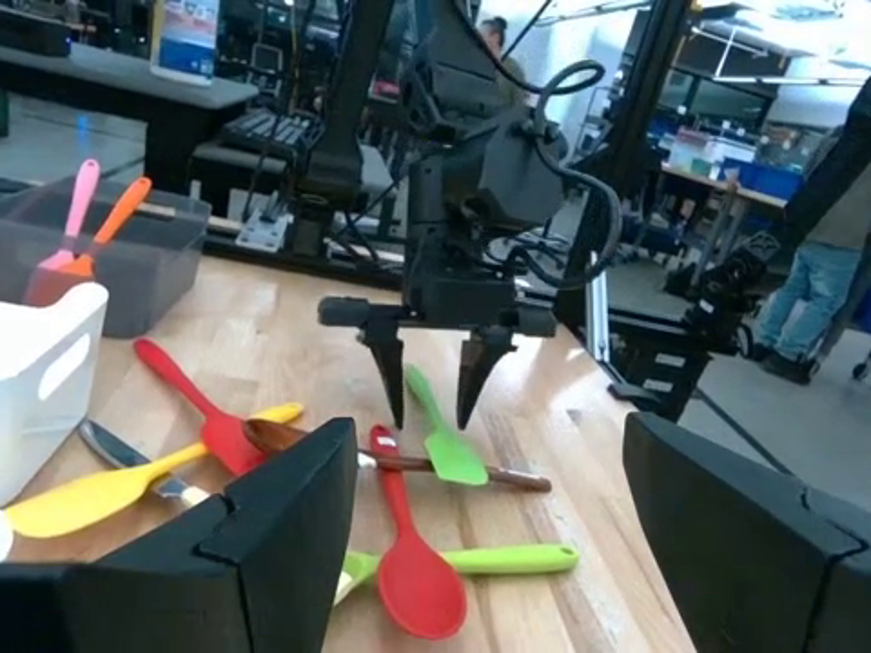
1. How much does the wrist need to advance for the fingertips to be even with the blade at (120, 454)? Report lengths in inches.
Something like 7.9 inches.
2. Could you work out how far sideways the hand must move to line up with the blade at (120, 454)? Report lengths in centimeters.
19.5 centimeters left, approximately.
